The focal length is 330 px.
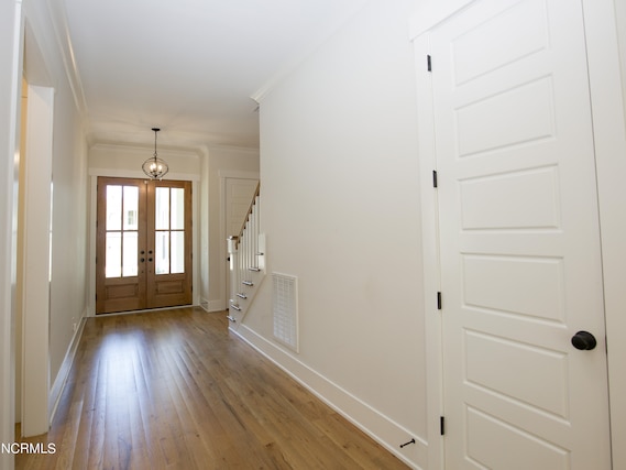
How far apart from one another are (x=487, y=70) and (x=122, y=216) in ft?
20.1

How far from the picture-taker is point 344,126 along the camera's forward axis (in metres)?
2.52

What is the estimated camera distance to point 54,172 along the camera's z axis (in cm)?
256

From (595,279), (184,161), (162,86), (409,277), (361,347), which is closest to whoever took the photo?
(595,279)

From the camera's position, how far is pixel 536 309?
4.62ft

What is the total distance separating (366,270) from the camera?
2.31 m

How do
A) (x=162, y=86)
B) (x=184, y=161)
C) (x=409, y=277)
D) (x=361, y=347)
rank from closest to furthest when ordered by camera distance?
(x=409, y=277) → (x=361, y=347) → (x=162, y=86) → (x=184, y=161)

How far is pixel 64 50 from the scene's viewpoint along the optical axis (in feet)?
9.29

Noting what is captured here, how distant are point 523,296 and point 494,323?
18cm

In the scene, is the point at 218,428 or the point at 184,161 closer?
the point at 218,428

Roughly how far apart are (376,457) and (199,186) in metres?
5.77

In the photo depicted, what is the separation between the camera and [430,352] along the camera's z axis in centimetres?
181

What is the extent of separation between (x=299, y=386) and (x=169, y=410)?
1.08 m

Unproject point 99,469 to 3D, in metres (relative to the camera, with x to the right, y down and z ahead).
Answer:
(-1.22, 1.34, 1.89)

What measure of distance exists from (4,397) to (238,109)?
3896 millimetres

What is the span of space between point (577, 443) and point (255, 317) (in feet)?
10.6

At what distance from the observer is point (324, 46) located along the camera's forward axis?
280 centimetres

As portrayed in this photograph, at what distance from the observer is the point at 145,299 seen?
6.13 m

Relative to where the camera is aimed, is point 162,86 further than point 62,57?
Yes

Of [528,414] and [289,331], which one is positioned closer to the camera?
[528,414]

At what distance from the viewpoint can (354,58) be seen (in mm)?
2422

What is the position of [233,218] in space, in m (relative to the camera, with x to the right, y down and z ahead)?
(-1.50, -0.31, 6.25)

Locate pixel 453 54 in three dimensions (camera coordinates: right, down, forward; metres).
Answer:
(0.72, -0.92, 1.72)
